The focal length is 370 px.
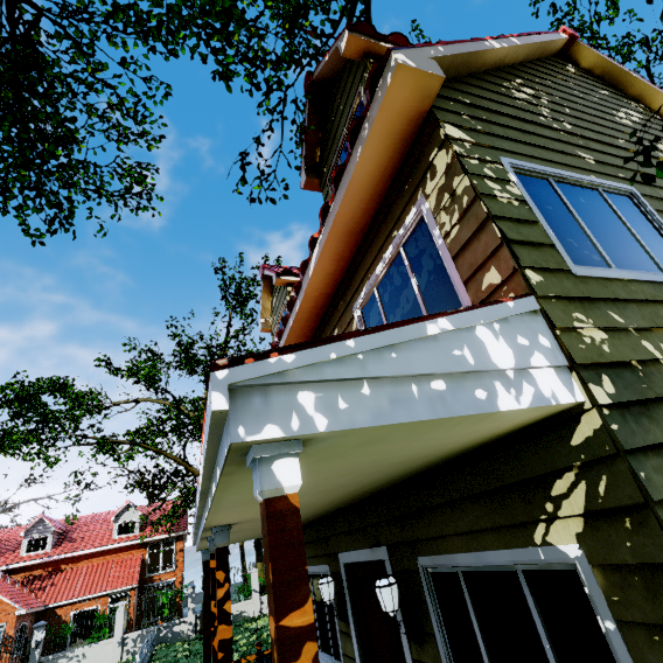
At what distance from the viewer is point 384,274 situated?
4434mm

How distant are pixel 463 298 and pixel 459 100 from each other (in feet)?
7.39

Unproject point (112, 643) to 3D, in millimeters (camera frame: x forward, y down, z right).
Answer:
(19089, 15033, -10509)

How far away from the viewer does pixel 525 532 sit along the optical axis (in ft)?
8.31

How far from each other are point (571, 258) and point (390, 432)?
225 centimetres

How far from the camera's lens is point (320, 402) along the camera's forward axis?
5.27 feet

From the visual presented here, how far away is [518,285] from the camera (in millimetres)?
2530

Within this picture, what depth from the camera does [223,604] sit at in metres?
3.83

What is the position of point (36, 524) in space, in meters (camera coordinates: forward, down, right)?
(31.04, 15.15, -23.13)

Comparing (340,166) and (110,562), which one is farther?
(110,562)

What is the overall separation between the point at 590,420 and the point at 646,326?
110 cm

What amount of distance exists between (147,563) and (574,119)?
128 ft

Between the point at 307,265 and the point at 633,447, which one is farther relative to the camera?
the point at 307,265

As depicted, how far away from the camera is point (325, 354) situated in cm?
169

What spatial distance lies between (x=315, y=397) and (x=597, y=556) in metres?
1.88

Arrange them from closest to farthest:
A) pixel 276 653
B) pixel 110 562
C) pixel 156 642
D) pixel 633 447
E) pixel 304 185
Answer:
pixel 276 653
pixel 633 447
pixel 304 185
pixel 156 642
pixel 110 562

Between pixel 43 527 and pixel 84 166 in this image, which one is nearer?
pixel 84 166

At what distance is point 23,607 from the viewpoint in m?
24.1

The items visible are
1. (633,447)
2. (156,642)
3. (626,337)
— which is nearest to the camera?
(633,447)

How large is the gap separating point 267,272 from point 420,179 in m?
6.39

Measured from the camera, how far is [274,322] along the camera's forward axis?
10000 mm

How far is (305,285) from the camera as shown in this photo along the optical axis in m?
5.65

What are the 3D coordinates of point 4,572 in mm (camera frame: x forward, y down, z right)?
(29101, 17592, -23893)
